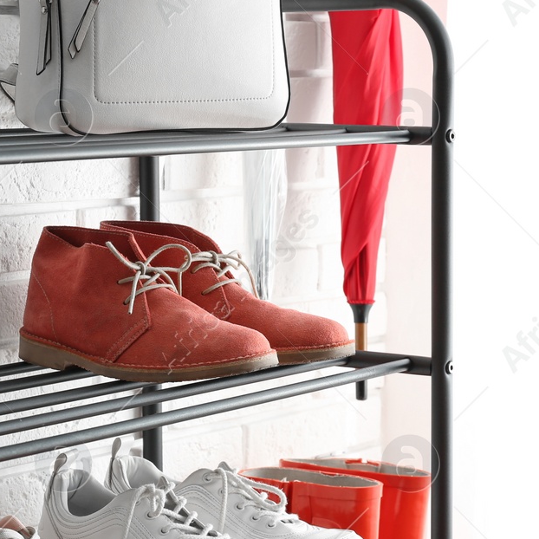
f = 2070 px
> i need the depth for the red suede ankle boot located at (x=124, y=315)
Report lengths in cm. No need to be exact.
190 centimetres
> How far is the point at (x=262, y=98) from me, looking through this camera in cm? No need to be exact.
196 centimetres
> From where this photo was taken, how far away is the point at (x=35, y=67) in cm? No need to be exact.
190 centimetres
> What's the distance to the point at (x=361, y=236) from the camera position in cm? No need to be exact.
250 centimetres
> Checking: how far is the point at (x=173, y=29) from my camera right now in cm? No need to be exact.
188 centimetres
